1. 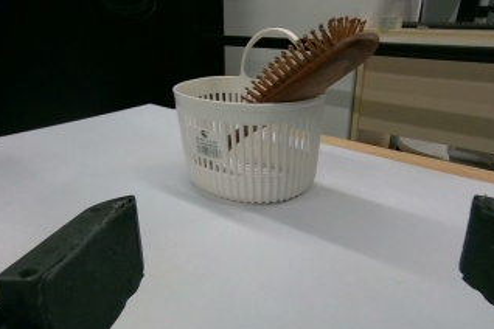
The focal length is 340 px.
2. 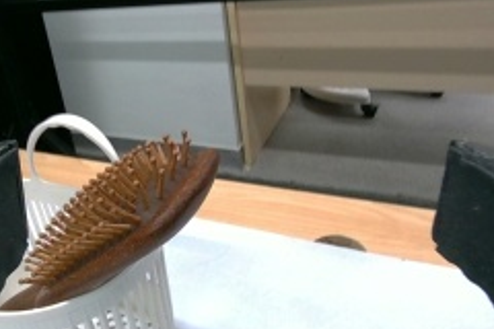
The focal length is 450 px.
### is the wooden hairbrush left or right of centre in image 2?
Left

